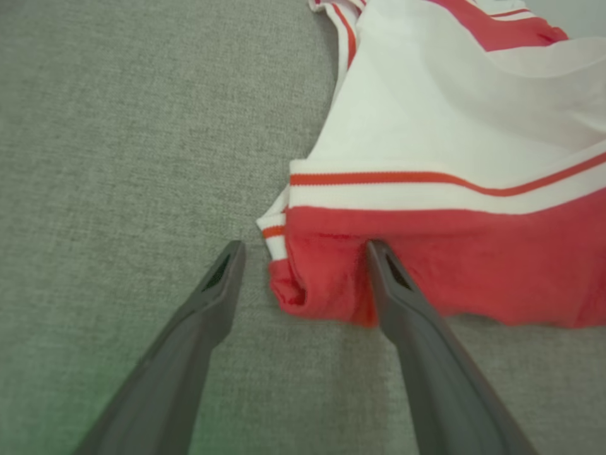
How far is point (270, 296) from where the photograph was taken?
0.309ft

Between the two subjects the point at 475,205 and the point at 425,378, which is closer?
the point at 425,378

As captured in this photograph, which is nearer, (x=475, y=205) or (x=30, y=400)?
(x=30, y=400)

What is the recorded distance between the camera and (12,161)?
8.9cm

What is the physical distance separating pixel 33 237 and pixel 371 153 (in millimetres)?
109

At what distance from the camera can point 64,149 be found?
95mm

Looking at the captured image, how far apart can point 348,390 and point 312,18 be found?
0.559ft

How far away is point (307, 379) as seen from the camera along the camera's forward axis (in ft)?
0.288

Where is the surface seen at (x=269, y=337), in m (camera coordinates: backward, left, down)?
(-0.089, 0.010, 0.032)

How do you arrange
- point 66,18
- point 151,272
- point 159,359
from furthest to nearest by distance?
point 66,18 → point 151,272 → point 159,359

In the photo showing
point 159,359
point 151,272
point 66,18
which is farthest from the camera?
point 66,18

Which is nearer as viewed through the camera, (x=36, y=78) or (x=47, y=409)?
(x=47, y=409)

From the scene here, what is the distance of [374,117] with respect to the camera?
11.9 cm

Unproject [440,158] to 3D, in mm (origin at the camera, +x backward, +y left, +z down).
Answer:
(-117, -52, -26)

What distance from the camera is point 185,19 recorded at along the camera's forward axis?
13.2 cm

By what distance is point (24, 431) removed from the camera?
0.223 ft

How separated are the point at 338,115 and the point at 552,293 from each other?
101 mm

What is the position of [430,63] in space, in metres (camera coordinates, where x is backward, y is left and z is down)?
(-0.137, -0.058, -0.075)

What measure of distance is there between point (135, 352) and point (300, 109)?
4.01 inches

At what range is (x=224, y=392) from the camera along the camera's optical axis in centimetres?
8.2

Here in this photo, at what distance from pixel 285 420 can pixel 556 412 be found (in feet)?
0.311

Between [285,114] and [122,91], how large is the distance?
6.0 cm

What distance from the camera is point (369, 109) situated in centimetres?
12.1
